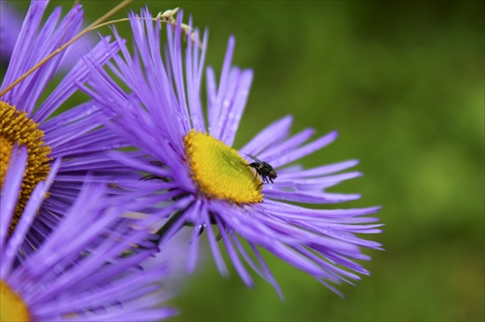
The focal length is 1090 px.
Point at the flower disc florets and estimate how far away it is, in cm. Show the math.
Pixel: (220, 170)
Endpoints: (184, 138), (259, 202)
Apparent span = sqrt((259 - 184)^2 + (202 - 138)^2) = 99 px
Actual span: about 1.3 cm
Distance = focal length * actual span / apparent span = 1090 * 1.3 / 99 = 14.3 cm
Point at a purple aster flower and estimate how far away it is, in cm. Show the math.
Pixel: (226, 170)
Endpoints: (115, 56), (357, 277)
Apparent span = sqrt((357 - 115)^2 + (277 - 56)^2) = 328 px
Actual span: about 4.2 cm
Distance = focal length * actual span / apparent span = 1090 * 4.2 / 328 = 14.0 cm
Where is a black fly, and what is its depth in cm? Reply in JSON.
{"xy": [263, 170], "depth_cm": 16.4}
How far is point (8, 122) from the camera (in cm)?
13.7
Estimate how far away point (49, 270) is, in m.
0.112
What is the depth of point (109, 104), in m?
0.125
